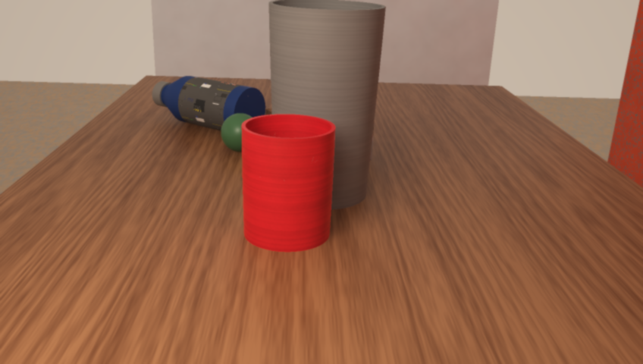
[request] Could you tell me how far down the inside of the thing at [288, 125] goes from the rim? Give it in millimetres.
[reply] 81
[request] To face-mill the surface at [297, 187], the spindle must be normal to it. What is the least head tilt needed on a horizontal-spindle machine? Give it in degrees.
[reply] 1
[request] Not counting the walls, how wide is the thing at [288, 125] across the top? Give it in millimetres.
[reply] 61
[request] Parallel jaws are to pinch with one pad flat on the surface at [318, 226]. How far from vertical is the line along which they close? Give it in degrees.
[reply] 89
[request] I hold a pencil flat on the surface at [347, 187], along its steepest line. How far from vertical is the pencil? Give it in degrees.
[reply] 2
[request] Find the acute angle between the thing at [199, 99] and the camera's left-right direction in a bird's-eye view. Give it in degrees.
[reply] 34
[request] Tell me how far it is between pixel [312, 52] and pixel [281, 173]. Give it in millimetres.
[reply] 104
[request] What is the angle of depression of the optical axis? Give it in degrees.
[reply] 20
